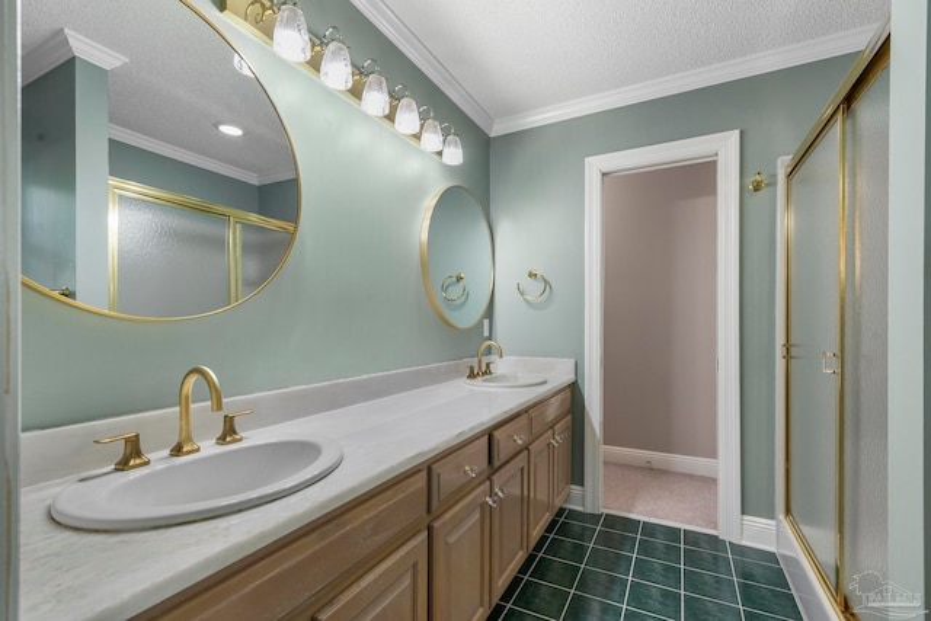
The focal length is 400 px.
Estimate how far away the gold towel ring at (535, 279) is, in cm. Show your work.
Endpoints: (544, 275), (523, 299)
Physical size ≈ 20.6 cm
Apparent size = sqrt((544 - 523)^2 + (299 - 275)^2) = 32 px
Depth = focal length * physical size / apparent size = 400 * 20.6 / 32 = 257.5 cm
